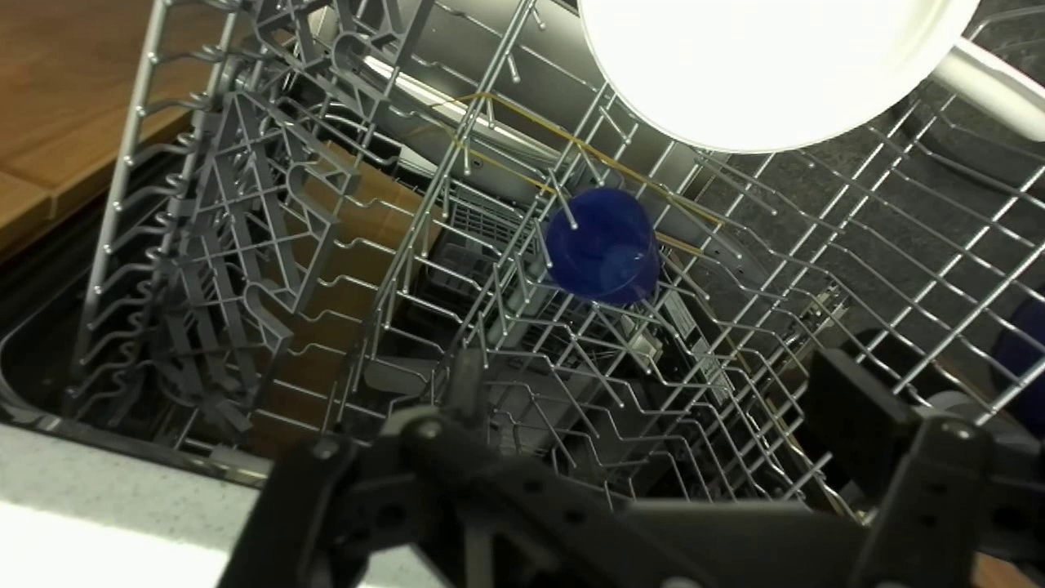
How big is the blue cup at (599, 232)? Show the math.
Physical size ~ 8.0 cm
Edge pixels: (595, 189), (608, 303)
Apparent size = sqrt((608 - 595)**2 + (303 - 189)**2) = 115 px
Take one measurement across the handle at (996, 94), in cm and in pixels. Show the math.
Physical size ~ 2.6 cm
Edge pixels: (985, 112), (1013, 68)
Apparent size = sqrt((1013 - 985)**2 + (112 - 68)**2) = 52 px
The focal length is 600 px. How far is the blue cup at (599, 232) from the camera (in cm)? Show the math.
Distance from the camera = focal length * physical size / apparent size = 600 * 8.0 / 115 = 41.7 cm
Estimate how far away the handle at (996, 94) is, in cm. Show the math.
Distance from the camera = focal length * physical size / apparent size = 600 * 2.6 / 52 = 30.0 cm
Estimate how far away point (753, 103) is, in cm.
31.8
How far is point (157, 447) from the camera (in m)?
0.241
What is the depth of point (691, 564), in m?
0.075
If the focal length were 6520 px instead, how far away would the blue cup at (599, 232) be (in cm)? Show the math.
Distance from the camera = focal length * physical size / apparent size = 6520 * 8.0 / 115 = 453.6 cm
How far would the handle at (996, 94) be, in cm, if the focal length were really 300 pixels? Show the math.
Distance from the camera = focal length * physical size / apparent size = 300 * 2.6 / 52 = 15.0 cm
